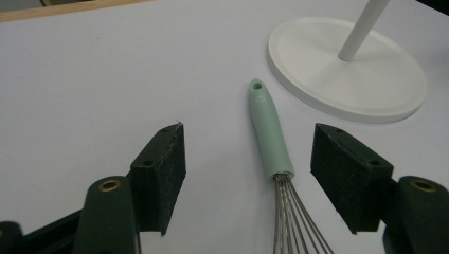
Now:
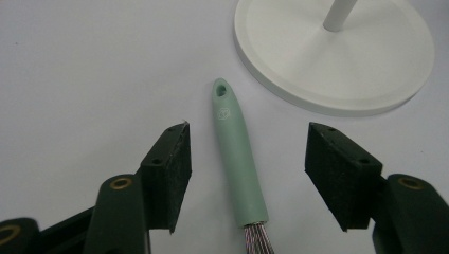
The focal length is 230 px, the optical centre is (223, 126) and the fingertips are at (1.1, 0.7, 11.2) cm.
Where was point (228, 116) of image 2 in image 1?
[264, 101]
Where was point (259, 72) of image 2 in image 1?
[288, 80]
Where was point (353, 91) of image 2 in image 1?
[363, 102]
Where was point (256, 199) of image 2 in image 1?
[285, 157]
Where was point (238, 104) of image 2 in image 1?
[271, 98]
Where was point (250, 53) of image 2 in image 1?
[281, 67]
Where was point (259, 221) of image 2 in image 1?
[287, 172]
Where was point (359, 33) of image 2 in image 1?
[366, 65]
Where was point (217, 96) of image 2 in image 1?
[254, 89]
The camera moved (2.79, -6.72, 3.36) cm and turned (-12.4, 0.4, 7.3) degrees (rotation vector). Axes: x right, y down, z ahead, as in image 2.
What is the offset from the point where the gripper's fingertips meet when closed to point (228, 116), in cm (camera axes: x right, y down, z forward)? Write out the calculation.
Same point in image 1: (264, 101)
Lens distortion: small
Corrected for the turn = (264, 101) rotated by (12.4, -0.4, -7.3) degrees = (257, 43)
Parallax in y = 43 − 116 = -73 px
Pixels from centre = 43 − 126 = -83 px
Depth = (focal length × move down − pixels from centre × move ahead) ÷ parallax = (230 × (-6.72) − (-83) × 3.36) ÷ (-73) = (-1545.6 − (-278.88)) ÷ (-73) = -1266.72 ÷ (-73) = 17.4 cm
Right of the camera = (x − centre x) × depth ÷ focal length = (228 − 223) × 17.4 ÷ 230 = 0.4 cm
Down from the camera = (y − centre y) × depth ÷ focal length = (116 − 126) × 17.4 ÷ 230 = -0.8 cm
Offset = (right, down, depth) − fingertips = (0.4, -0.8, 17.4) − (1.1, 0.7, 11.2) = (-0.7, -1.5, 6.2) cm
Between the fingers? no
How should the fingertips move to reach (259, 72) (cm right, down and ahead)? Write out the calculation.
Same point in image 1: (288, 80)
Lens distortion: small
Corrected for the turn = (288, 80) rotated by (12.4, -0.4, -7.3) degrees = (281, 17)
Parallax in y = 17 − 72 = -55 px
Pixels from centre = 17 − 126 = -109 px
Depth = (focal length × move down − pixels from centre × move ahead) ÷ parallax = (230 × (-6.72) − (-109) × 3.36) ÷ (-55) = (-1545.6 − (-366.24)) ÷ (-55) = -1179.36 ÷ (-55) = 21.4 cm
Right of the camera = (x − centre x) × depth ÷ focal length = (259 − 223) × 21.4 ÷ 230 = 3.3 cm
Down from the camera = (y − centre y) × depth ÷ focal length = (72 − 126) × 21.4 ÷ 230 = -5.0 cm
Offset = (right, down, depth) − fingertips = (3.3, -5.0, 21.4) − (1.1, 0.7, 11.2) = (2.2, -5.7, 10.2) cm
Between the fingers? no
